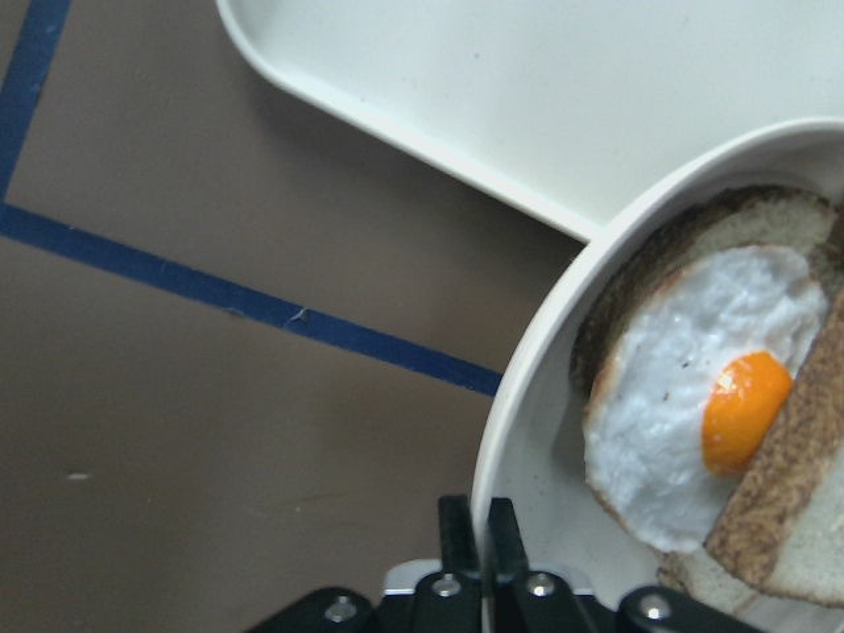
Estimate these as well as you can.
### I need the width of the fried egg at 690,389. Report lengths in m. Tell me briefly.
The fried egg at 690,389 is roughly 0.043 meters across.

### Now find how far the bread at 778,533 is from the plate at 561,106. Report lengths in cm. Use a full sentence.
From the plate at 561,106 to the bread at 778,533 it is 15.6 centimeters.

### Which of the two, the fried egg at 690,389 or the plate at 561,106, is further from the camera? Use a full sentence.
In terms of distance to the camera, between the fried egg at 690,389 and the plate at 561,106 the larger belongs to the plate.

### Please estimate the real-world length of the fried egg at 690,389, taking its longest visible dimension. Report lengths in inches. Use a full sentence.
Measured along its longest side, the fried egg at 690,389 is about 3.1 inches.

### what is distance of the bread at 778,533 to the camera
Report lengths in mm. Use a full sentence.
Along the camera's viewing axis, the bread at 778,533 is 146 millimeters out.

